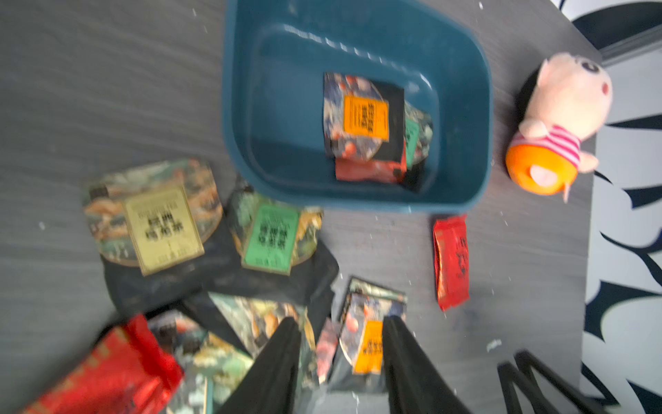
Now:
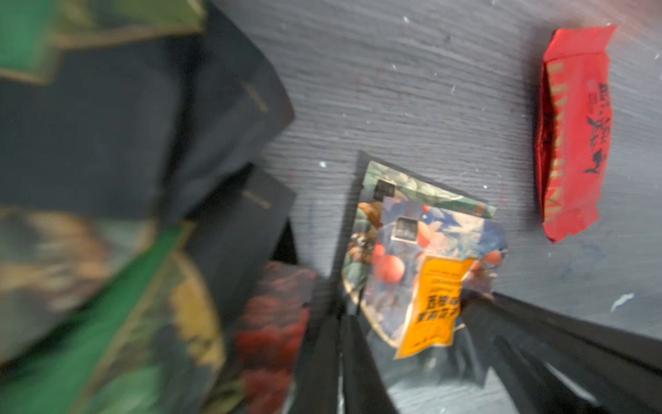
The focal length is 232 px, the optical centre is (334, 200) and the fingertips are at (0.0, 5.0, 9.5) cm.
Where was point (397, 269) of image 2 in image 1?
[355, 326]
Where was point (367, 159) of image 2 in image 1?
[352, 277]
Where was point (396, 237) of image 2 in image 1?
[356, 311]
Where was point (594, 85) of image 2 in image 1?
[458, 239]
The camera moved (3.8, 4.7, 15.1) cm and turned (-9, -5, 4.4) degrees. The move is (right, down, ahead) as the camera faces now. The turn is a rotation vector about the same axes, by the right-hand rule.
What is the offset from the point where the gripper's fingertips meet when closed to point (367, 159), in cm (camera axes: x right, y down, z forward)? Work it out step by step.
Same point in image 1: (352, 277)
Lens distortion: small, but non-square pixels can throw off triangulation
Depth: about 9.9 cm
Right of the camera: about 1.4 cm
Down from the camera: about -1.6 cm
From the fingertips = (right, down, depth) - fingertips = (1.4, -1.6, 9.9) - (0.0, 5.0, 9.5) = (1.4, -6.6, 0.4) cm
Between the fingers? no
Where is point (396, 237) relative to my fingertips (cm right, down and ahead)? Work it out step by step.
Same point in image 1: (356, 311)
Lens distortion: small, but non-square pixels can throw off triangulation
Depth: about 9.3 cm
Right of the camera = (x - centre x) * depth / focal length = (396 - 334) * 9.3 / 232 = 2.5 cm
Down from the camera = (y - centre y) * depth / focal length = (237 - 200) * 9.3 / 232 = 1.5 cm
From the fingertips = (right, down, depth) - fingertips = (2.5, 1.5, 9.3) - (0.0, 5.0, 9.5) = (2.5, -3.5, -0.2) cm
Between the fingers? no
